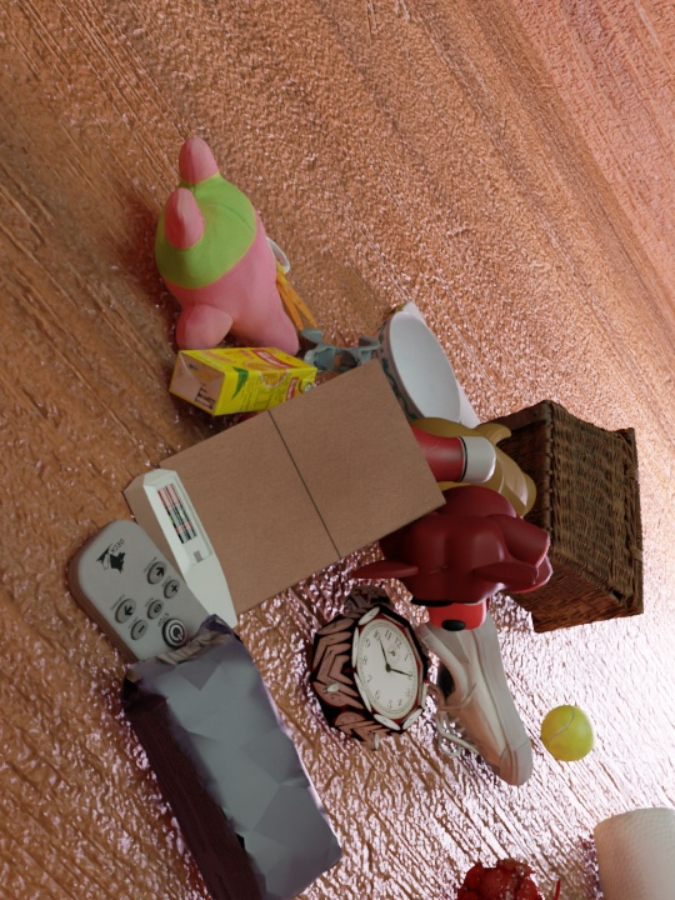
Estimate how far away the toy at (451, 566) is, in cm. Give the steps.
Opposite edges: (351, 575), (549, 539)
Actual size ≈ 18.2 cm
Size in the image = sqrt((549 - 351)^2 + (575 - 539)^2) = 201 px
Focal length ≈ 1150 px
Depth = focal length * actual size / size in the image = 1150 * 18.2 / 201 = 104.1 cm
